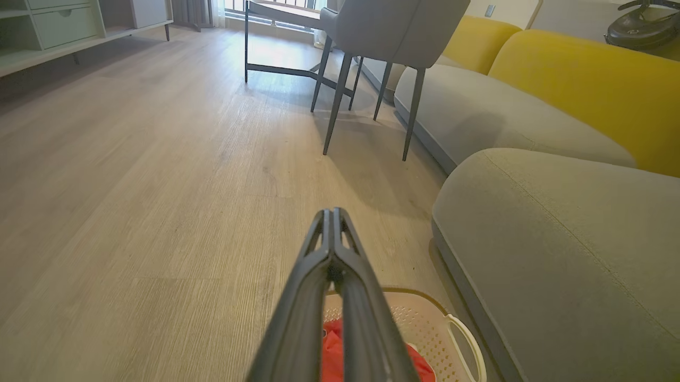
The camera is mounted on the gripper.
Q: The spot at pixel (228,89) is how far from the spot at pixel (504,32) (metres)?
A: approx. 1.94 metres
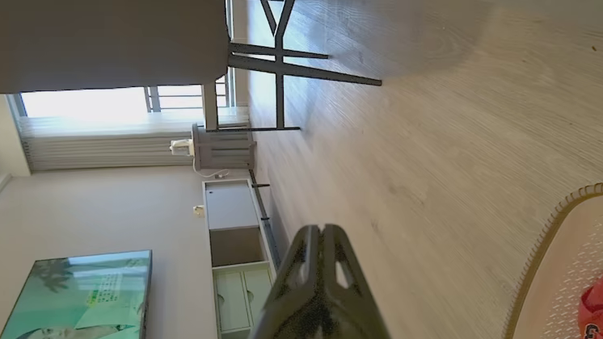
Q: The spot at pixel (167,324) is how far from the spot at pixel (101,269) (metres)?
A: approx. 0.67 metres
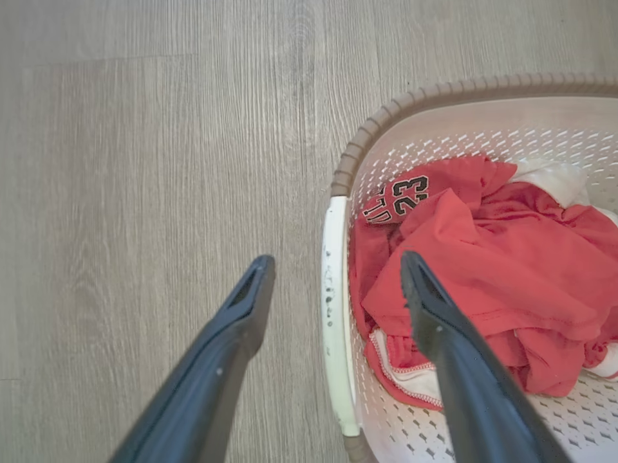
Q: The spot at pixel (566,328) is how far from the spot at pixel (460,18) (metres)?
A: approx. 0.36 metres
